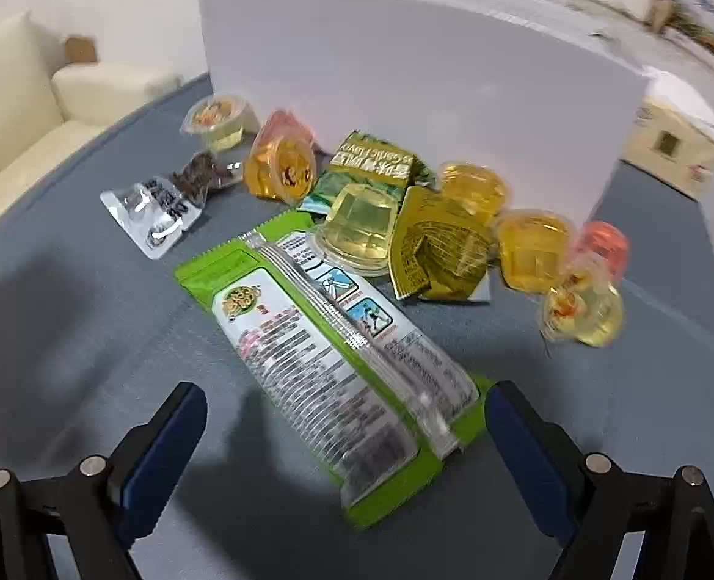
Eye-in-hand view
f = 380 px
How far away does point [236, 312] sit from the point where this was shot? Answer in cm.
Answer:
I'd estimate 15.5 centimeters.
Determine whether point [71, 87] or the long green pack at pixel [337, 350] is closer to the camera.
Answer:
The long green pack at pixel [337, 350] is nearer.
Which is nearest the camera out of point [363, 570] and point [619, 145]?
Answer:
Should be point [363, 570].
